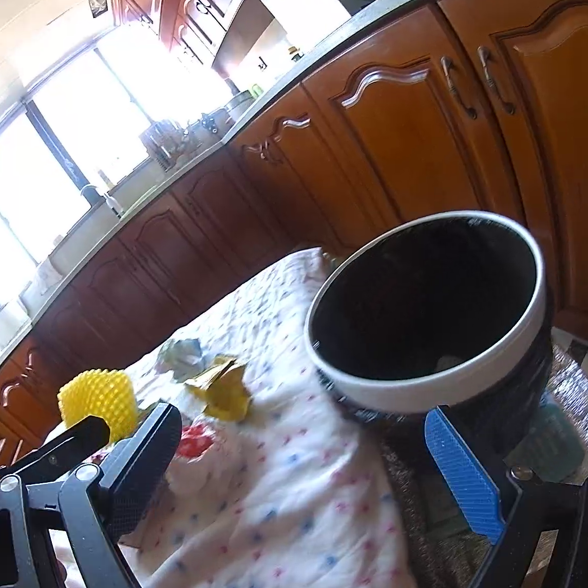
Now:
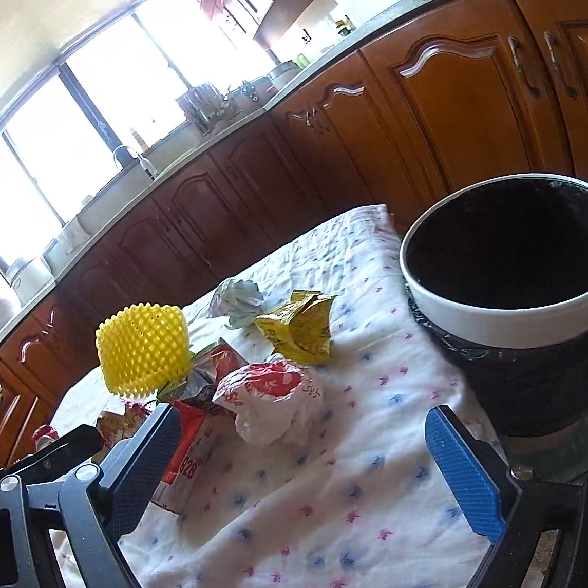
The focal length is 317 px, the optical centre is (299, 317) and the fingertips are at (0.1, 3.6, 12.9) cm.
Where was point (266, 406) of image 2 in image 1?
[183, 466]
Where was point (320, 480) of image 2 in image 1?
[231, 526]
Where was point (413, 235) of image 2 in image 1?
[325, 293]
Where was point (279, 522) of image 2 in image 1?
[205, 556]
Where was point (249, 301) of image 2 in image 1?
[187, 360]
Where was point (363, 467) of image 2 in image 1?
[261, 517]
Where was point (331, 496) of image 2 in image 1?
[239, 539]
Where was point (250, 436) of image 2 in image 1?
[176, 489]
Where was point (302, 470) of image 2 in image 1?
[222, 515]
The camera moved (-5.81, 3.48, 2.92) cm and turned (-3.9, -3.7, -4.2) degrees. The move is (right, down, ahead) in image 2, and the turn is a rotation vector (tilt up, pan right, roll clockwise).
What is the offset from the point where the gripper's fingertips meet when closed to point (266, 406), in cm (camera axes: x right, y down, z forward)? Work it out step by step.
In image 1: (183, 466)
Lens distortion: too large to triangulate
Estimated depth ≈ 18.6 cm
Right of the camera ≈ -2.0 cm
Down from the camera ≈ 5.4 cm
From the fingertips = (right, down, depth) - fingertips = (-2.0, 5.4, 18.6) - (0.1, 3.6, 12.9) = (-2.1, 1.8, 5.7) cm
Between the fingers? no
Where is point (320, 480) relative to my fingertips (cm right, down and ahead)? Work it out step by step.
In image 1: (231, 526)
Lens distortion: too large to triangulate
Estimated depth ≈ 16.8 cm
Right of the camera ≈ 1.2 cm
Down from the camera ≈ 9.6 cm
From the fingertips = (right, down, depth) - fingertips = (1.2, 9.6, 16.8) - (0.1, 3.6, 12.9) = (1.1, 6.0, 3.9) cm
Between the fingers? no
